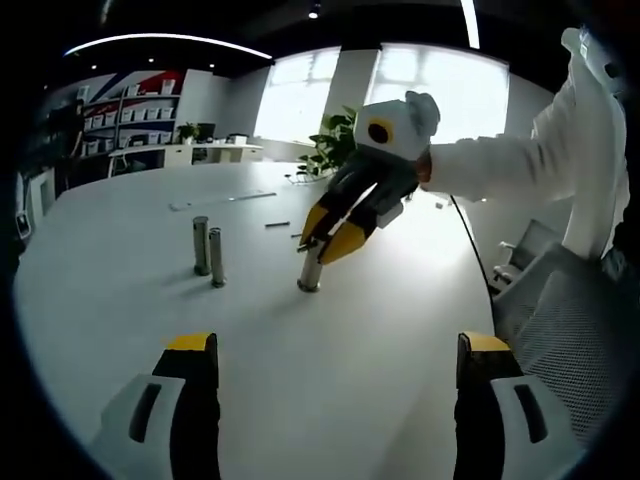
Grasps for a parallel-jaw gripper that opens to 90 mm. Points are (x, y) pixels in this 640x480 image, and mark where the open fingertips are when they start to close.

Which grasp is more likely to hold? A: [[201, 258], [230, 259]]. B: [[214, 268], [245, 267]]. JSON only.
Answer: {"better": "A", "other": "slips"}

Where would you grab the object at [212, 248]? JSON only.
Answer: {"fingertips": [[206, 254], [227, 259]]}

